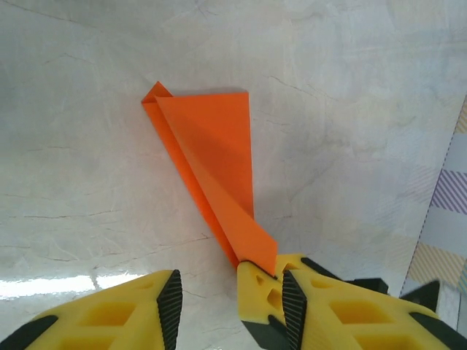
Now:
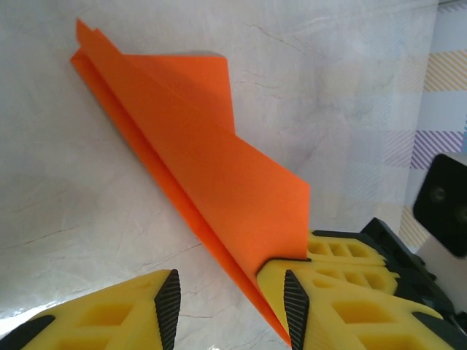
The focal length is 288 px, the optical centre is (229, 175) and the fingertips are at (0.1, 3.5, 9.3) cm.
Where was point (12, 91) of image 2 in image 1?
[97, 121]
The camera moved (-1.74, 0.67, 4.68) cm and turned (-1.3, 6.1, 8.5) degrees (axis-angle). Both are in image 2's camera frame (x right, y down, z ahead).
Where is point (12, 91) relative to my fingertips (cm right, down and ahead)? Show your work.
Match in image 1: (97, 121)
Lens distortion: small
With the camera's turn undone = (97, 121) rotated by (1.3, -6.1, -8.5) degrees = (50, 135)
Parallax in y = 135 - 91 = 44 px
Pixels from centre = 135 - 175 = -40 px
Depth = (focal length × move down - pixels from centre × move ahead) / parallax = (288 × 0.67 - (-40) × 4.68) / 44 = (192.96 - (-187.2)) / 44 = 380.16 / 44 = 8.6 cm
Right of the camera = (x - centre x) × depth / focal length = (12 - 229) × 8.6 / 288 = -6.5 cm
Down from the camera = (y - centre y) × depth / focal length = (91 - 175) × 8.6 / 288 = -2.5 cm
Offset = (right, down, depth) - fingertips = (-6.5, -2.5, 8.6) - (0.1, 3.5, 9.3) = (-6.6, -6.0, -0.7) cm
If I closed now, would that point be between the fingertips? no
